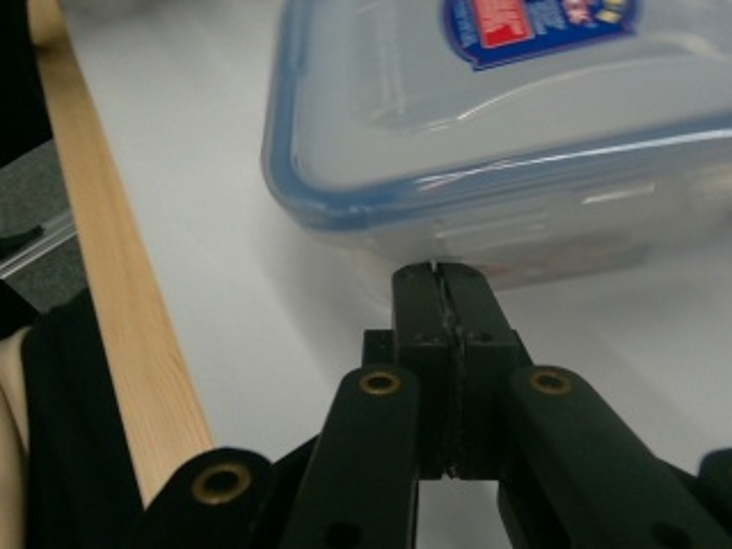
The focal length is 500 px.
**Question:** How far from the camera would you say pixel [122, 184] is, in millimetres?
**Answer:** Around 200 mm

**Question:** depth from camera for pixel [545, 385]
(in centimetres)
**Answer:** Around 7.0 cm

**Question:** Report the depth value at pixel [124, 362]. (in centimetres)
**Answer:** Around 18.2 cm

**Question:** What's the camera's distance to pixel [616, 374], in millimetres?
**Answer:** Around 102 mm

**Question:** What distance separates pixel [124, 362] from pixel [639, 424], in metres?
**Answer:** Around 0.165 m

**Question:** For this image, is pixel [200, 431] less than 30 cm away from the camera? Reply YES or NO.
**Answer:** YES

